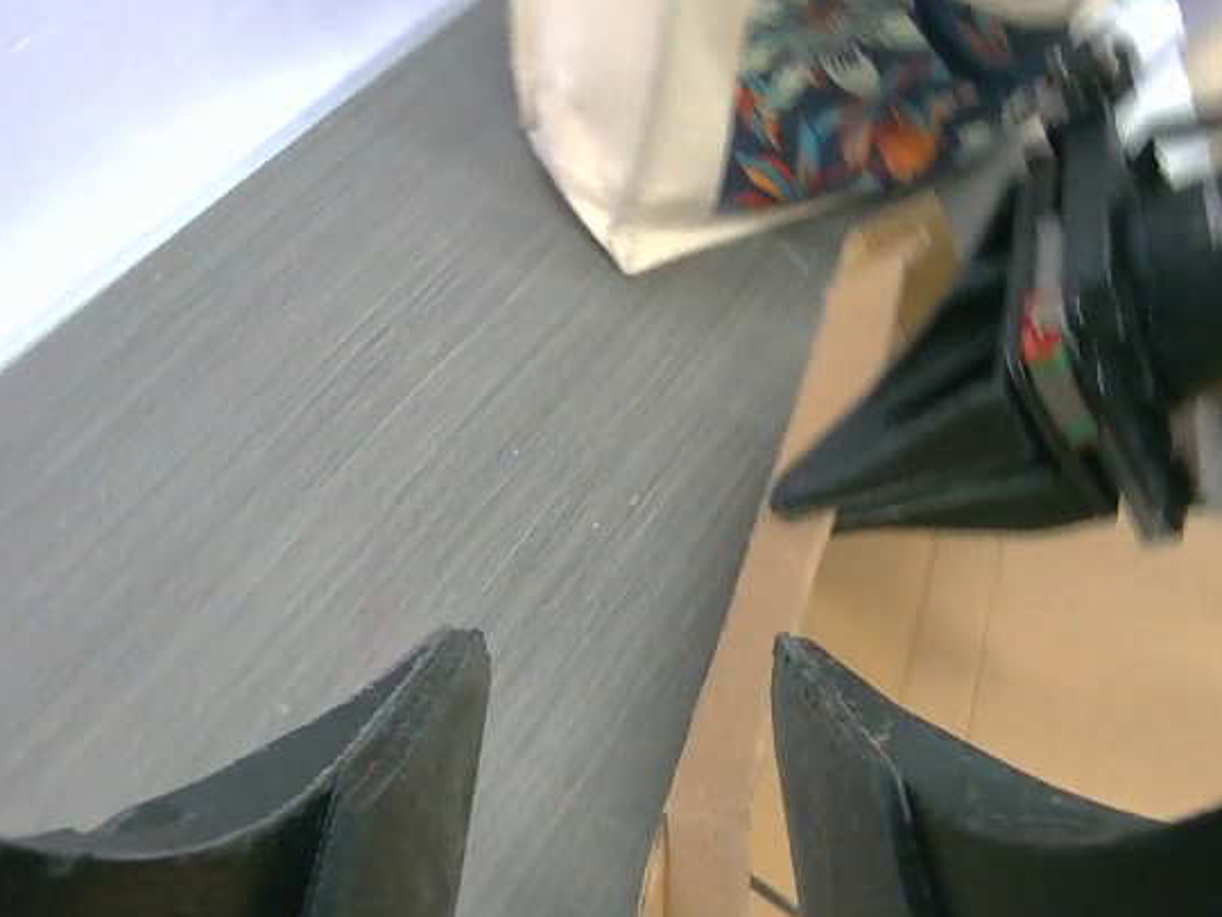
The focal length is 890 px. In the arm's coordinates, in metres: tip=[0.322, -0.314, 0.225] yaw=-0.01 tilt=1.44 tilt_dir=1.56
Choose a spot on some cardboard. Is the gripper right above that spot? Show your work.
Cardboard: pixel (1155, 678)
Spot straight below the gripper: (668, 897)
Error right in the picture ≈ 0.198 m
Error up in the picture ≈ 0.079 m
Picture right, in the arm's axes = (cos(yaw), sin(yaw)) = (cos(-0.01), sin(-0.01)) = (1.000, -0.010)
Picture up, in the arm's axes = (-sin(yaw), cos(yaw)) = (0.010, 1.000)
Move = error right · picture right + error up · picture up = 0.198 · (1.000, -0.010) + 0.079 · (0.010, 1.000) = (0.199, 0.077) m
Goal = tip + move = (0.322, -0.314) + (0.199, 0.077) = (0.521, -0.237) m
Distance to move = √(0.199² + 0.077²) = 0.213 m
Lined up (within 0.02 m)? 0.213 ≥ 0.02, so no
